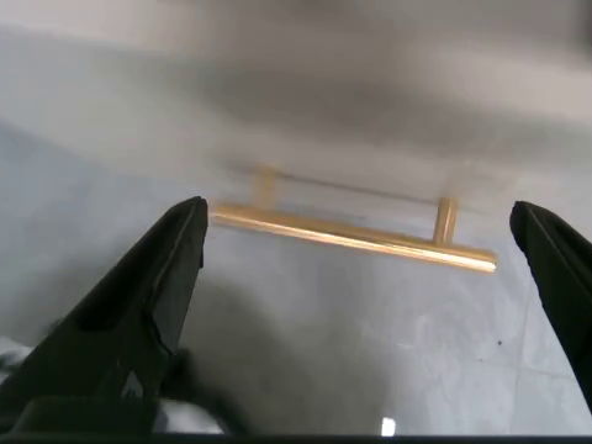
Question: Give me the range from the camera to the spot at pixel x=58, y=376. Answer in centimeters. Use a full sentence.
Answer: Measured from the camera, the spot at pixel x=58, y=376 is 7.1 centimeters away.

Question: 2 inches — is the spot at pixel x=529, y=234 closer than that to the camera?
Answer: no

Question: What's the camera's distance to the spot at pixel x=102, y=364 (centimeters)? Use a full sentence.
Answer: The distance from the camera to the spot at pixel x=102, y=364 is 7.3 centimeters.

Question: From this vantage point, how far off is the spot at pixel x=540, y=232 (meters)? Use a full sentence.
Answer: Measured from the camera, the spot at pixel x=540, y=232 is 0.107 meters away.

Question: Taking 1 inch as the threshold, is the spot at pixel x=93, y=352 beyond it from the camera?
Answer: yes

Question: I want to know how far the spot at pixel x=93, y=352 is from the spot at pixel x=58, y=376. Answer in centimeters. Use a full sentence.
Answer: The distance of the spot at pixel x=93, y=352 from the spot at pixel x=58, y=376 is about 0.6 centimeters.

